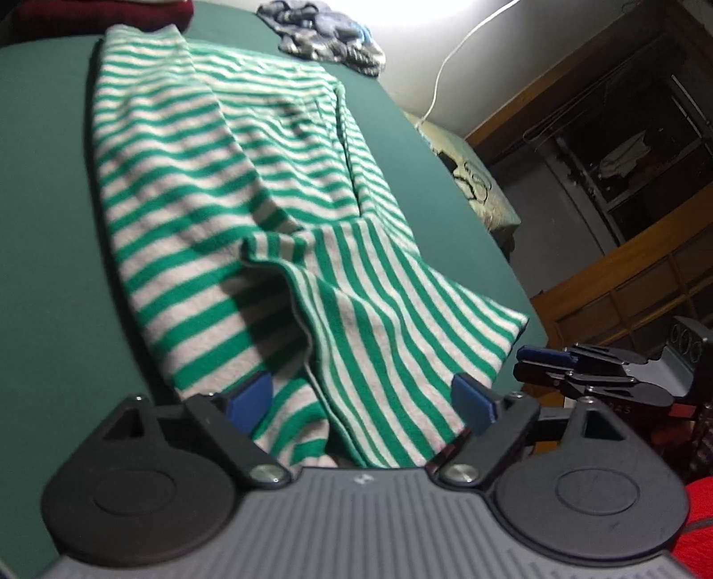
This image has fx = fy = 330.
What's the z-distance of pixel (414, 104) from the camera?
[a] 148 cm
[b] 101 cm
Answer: b
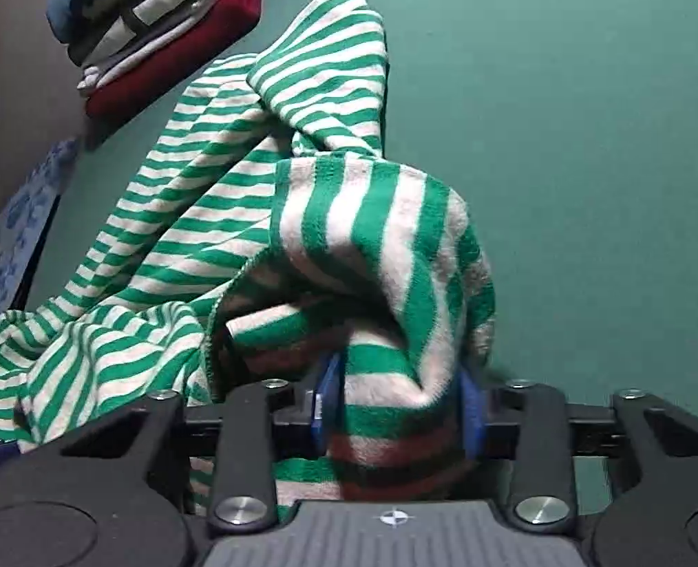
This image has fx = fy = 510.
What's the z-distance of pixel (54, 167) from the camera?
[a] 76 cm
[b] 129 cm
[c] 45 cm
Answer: a
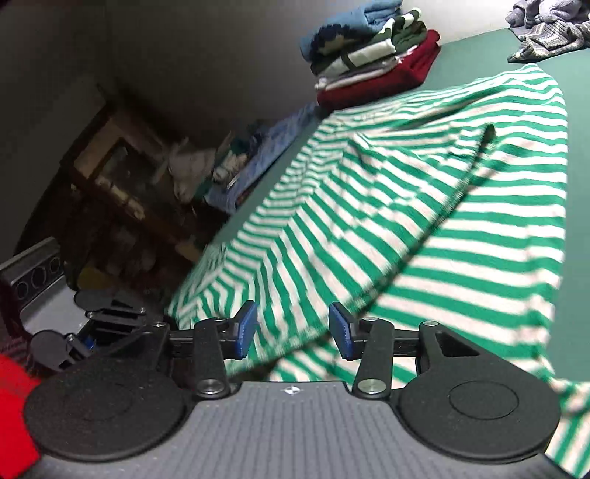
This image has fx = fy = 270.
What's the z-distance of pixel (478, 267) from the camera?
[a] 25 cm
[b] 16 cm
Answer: b
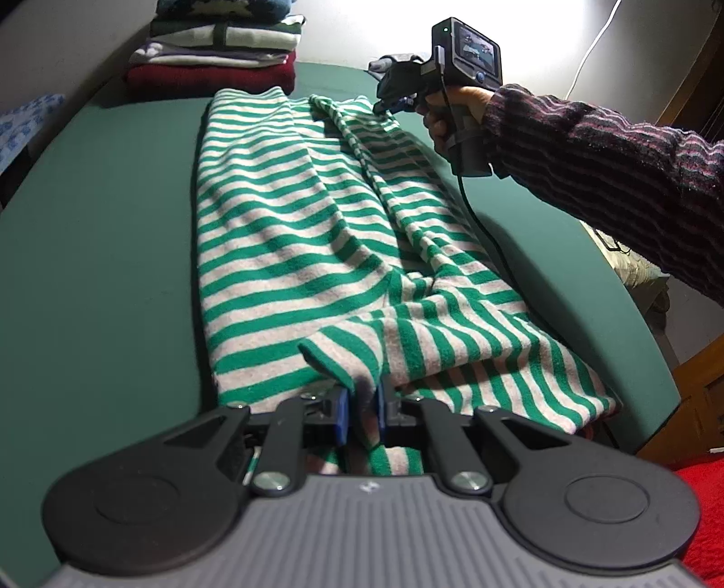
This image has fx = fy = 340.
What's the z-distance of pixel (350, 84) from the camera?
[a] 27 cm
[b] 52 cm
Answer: b
